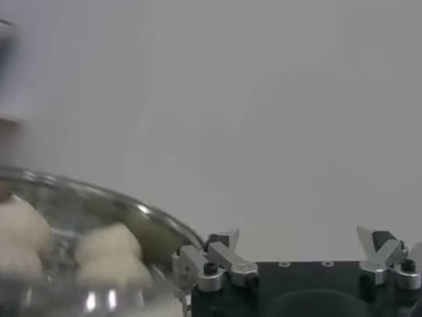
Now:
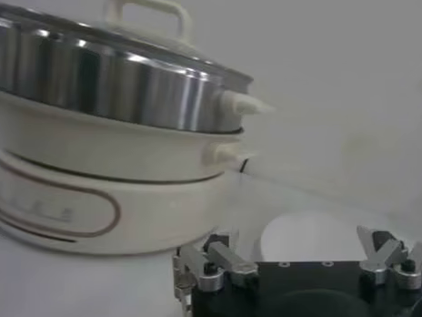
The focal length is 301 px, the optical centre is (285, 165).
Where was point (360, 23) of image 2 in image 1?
[388, 177]
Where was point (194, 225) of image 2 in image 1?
out of view
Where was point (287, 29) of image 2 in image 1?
[303, 173]
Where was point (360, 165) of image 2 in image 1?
out of view
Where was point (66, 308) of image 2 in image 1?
out of view
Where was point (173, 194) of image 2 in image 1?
out of view
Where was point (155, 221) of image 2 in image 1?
out of view
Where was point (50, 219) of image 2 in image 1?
out of view
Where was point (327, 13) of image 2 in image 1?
[350, 161]
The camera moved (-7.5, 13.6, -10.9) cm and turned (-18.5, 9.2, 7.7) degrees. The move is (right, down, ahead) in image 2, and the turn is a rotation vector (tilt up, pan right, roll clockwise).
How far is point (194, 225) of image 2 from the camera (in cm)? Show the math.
In image 1: out of view, so can't triangulate
Depth ~ 35.7 cm
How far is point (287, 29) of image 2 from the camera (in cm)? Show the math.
In image 1: (303, 173)
Lens distortion: small
Without the rotation = (303, 173) rotated by (18.5, -9.2, -7.7) degrees = (248, 74)
Shift in y = 74 - 29 = 45 px
Pixels from centre = 74 - 165 = -91 px
Depth = (focal length * move down - pixels from centre * move ahead) / shift = (301 * 13.6 - (-91) * (-10.9)) / 45 = (4093.6 - 991.9) / 45 = 3101.7 / 45 = 68.9 cm
